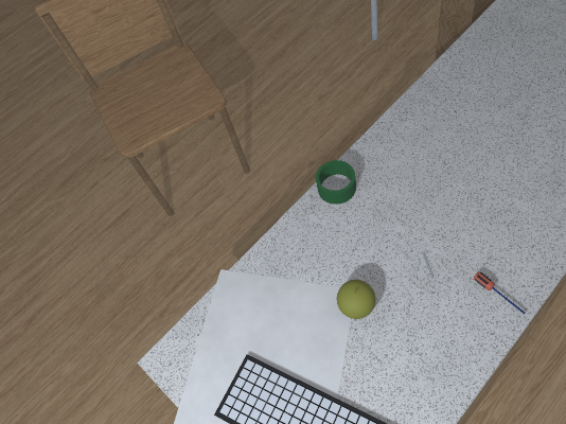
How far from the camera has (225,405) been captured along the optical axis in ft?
3.422

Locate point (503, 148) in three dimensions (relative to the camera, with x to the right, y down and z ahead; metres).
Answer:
(0.524, -0.150, 1.245)

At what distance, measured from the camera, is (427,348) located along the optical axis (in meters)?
1.047

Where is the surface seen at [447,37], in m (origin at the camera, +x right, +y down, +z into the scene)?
(0.552, -0.584, 1.759)

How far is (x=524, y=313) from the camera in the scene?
103.5 centimetres

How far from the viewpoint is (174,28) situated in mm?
2094

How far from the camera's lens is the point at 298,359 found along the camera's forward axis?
42.51 inches

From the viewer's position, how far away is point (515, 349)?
1.806 meters

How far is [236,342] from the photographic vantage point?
1120 mm

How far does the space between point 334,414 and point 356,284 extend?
24.9 centimetres

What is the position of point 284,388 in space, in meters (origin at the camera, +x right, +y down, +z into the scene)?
(0.003, 0.344, 1.042)

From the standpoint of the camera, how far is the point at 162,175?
2446 millimetres

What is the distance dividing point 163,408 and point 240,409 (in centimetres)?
99.6

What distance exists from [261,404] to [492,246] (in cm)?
58.2

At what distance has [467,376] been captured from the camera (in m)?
1.007
